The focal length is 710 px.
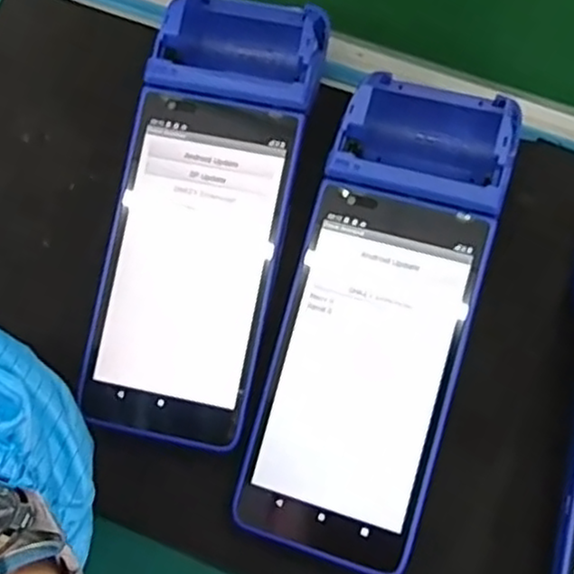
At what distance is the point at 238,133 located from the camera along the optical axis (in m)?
0.340

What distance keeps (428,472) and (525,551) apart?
0.201ft

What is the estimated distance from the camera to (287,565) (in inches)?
13.42

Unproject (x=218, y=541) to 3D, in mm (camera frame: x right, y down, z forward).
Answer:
(-33, 121, 342)

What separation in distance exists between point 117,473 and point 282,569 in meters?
0.090

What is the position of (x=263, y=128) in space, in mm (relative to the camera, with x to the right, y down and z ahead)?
(-11, -75, 338)

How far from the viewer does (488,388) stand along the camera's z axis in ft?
1.135

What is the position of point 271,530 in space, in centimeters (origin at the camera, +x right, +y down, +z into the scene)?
(-0.7, 10.8, 32.1)

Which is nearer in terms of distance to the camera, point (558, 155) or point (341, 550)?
point (341, 550)

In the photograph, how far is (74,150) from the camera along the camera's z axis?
0.387 meters

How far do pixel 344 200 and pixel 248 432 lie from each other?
0.115 meters

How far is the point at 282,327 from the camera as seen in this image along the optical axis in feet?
1.076

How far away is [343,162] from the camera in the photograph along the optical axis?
0.324 m

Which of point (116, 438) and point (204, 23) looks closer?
point (116, 438)

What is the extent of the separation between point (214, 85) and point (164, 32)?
36 mm

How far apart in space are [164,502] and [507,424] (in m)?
0.167

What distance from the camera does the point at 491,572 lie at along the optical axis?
1.051 ft

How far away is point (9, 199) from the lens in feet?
1.246

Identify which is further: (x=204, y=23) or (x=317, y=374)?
(x=204, y=23)

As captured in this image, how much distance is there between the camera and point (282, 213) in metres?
0.333

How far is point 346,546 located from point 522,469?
89mm
